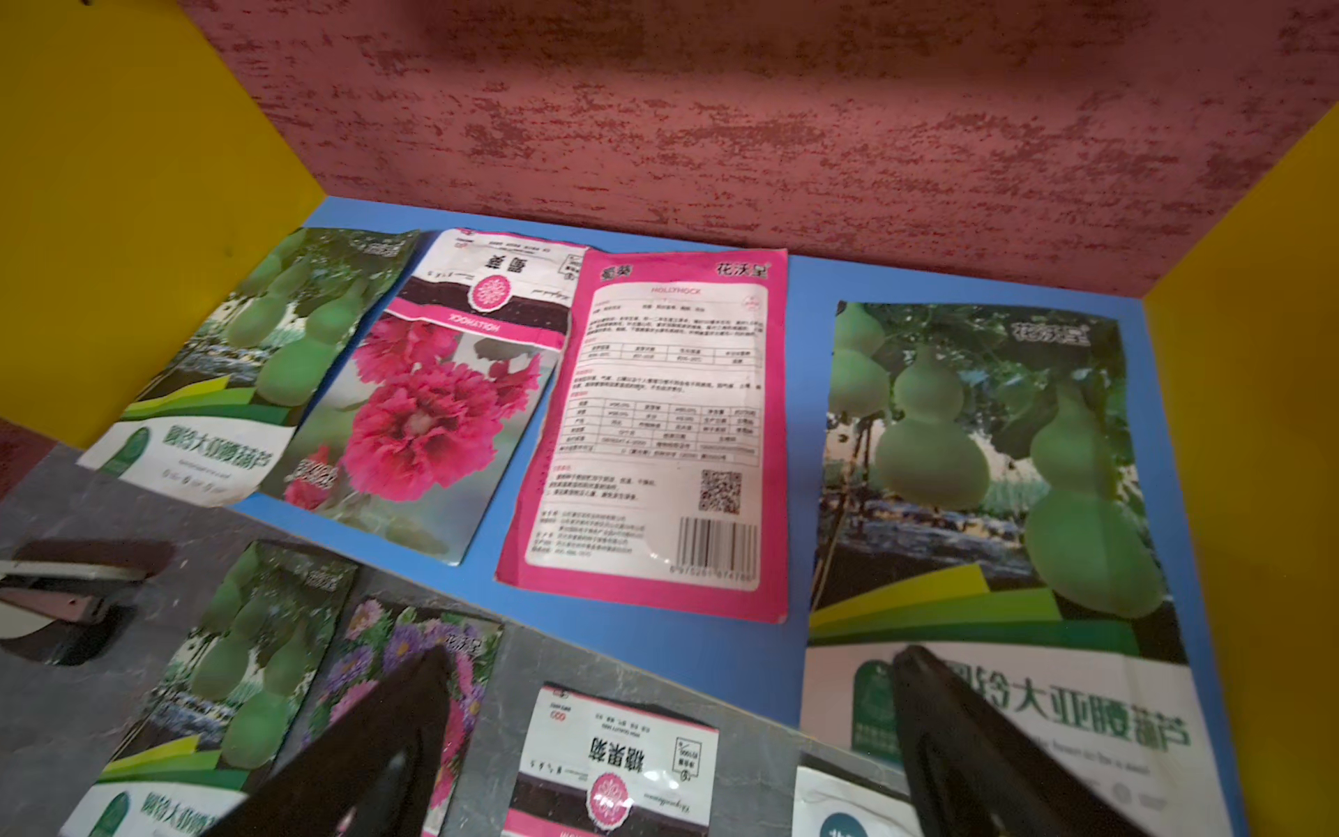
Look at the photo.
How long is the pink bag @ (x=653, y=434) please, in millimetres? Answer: It's about 167 mm long.
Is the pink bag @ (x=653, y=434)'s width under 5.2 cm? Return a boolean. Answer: false
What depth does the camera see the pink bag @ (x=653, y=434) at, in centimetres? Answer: It's 20.5 cm away.
